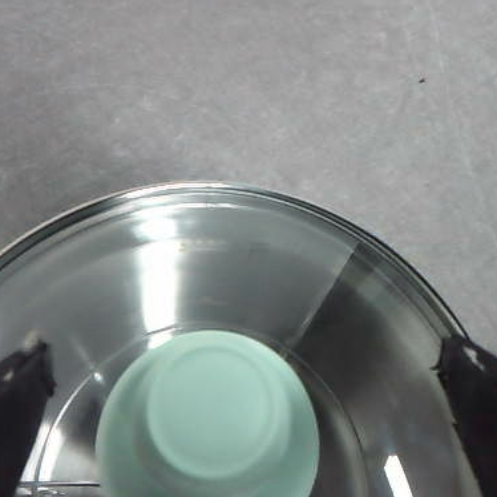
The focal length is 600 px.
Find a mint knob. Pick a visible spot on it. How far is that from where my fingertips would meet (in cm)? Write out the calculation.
Where the fingertips would meet: pixel (252, 357), depth ≈ 12.3 cm
Mint knob: pixel (207, 423), depth ≈ 11.7 cm
Ahead = object depth − fingertip depth = 11.7 − 12.3 = -0.6 cm
Right of the fingertips ≈ -0.9 cm
Down from the fingertips ≈ 1.1 cm
Total distance = √(ahead² + right² + down²) = √((-0.6)² + (-0.9)² + 1.1²) = 1.5 cm
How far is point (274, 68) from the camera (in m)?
0.42
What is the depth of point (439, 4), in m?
0.47
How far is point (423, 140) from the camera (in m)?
0.40
